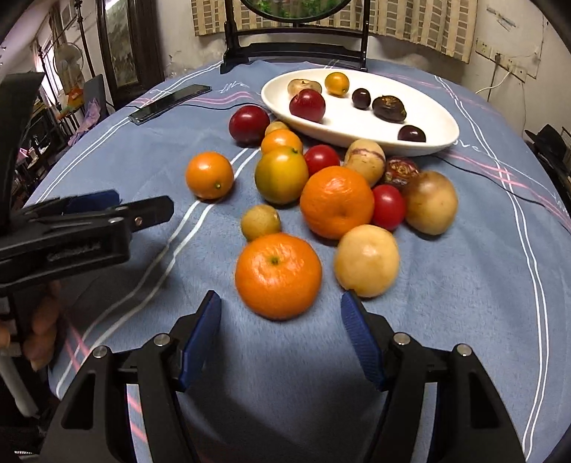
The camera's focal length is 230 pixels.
What's the depth of pixel [261, 403] in this frame? Tell me briefly.
Answer:
Roughly 9 centimetres.
how much further back is pixel [391, 92] compared to pixel [142, 186]
Tell me briefly.
Answer:
10 centimetres farther.
Of pixel [330, 184] and pixel [363, 157], which one is farther from the camera? Tell me briefly.
Answer:
Pixel [363, 157].
Where along the depth axis is pixel [258, 148], counting from the camera? Answer in a sentence.
Answer:
The depth is 22 centimetres.
depth of pixel [144, 92]
Answer in a sentence.
Answer:
The camera is 113 centimetres from pixel [144, 92].
